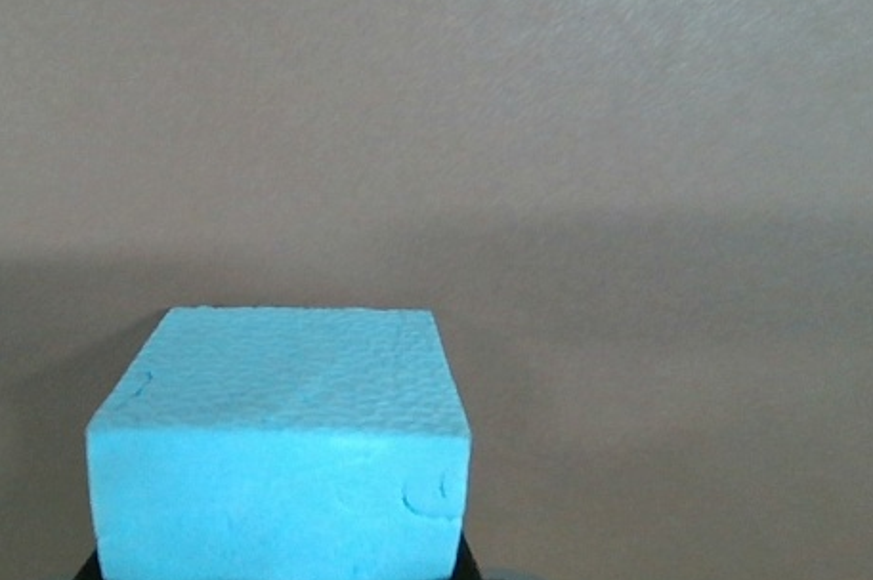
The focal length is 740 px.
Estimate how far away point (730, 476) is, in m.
0.182
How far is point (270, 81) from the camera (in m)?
0.164
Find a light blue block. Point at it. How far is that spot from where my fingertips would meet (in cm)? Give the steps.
Where the fingertips would meet: at (290, 525), depth ≈ 16.4 cm
Light blue block: at (281, 449), depth ≈ 10.8 cm
Ahead = object depth − fingertip depth = 10.8 − 16.4 = -5.6 cm
Right of the fingertips ≈ 0.2 cm
Down from the fingertips ≈ -3.2 cm
Straight-line distance = √(ahead² + right² + down²) = √((-5.6)² + 0.2² + (-3.2)²) = 6.5 cm
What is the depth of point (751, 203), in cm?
17.2
